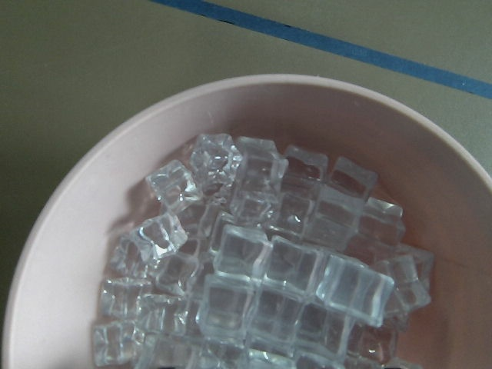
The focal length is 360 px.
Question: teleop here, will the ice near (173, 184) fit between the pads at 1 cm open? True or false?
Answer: False

